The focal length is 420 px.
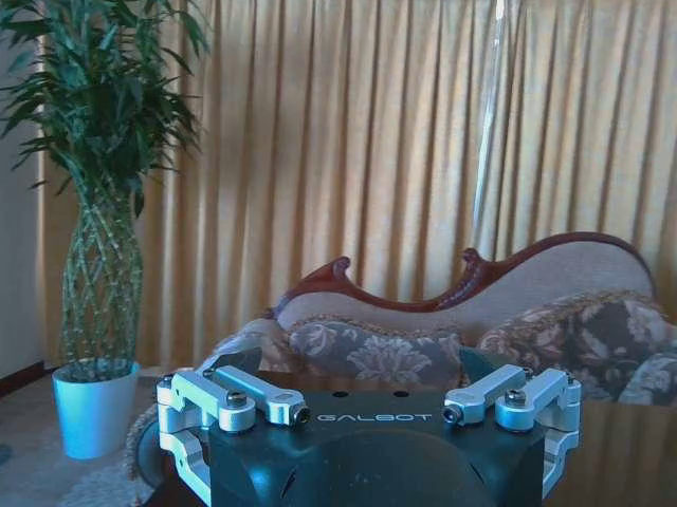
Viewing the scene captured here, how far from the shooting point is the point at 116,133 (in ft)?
5.34

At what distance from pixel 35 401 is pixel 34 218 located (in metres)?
1.02

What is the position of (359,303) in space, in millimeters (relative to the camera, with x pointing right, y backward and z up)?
(83, -1827, -195)

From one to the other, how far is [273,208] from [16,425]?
1.64 m

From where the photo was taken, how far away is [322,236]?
93.95 inches

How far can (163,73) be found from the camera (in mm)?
2291

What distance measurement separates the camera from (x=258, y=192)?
239.2 cm

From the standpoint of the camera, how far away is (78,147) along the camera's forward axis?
5.323ft

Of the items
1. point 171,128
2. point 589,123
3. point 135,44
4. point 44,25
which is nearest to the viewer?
point 44,25

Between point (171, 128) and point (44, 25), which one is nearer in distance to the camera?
point (44, 25)

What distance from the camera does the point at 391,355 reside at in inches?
62.67

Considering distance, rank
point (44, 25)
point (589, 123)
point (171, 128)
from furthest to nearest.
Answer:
1. point (589, 123)
2. point (171, 128)
3. point (44, 25)

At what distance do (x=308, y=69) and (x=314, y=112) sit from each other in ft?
0.78

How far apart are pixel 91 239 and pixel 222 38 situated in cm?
134.6

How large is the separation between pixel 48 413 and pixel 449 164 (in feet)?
8.03

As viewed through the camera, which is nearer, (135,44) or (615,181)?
(135,44)

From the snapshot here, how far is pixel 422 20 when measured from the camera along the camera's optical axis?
225.3cm

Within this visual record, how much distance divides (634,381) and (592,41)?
1.84 metres

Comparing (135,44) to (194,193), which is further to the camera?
(194,193)

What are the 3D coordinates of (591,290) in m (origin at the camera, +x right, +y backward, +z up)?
(0.970, -1.594, -0.122)

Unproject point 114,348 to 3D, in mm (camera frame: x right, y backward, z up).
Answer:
(-1010, -1855, -398)

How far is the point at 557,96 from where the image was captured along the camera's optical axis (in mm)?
2283

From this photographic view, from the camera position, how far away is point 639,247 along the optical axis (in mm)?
2325
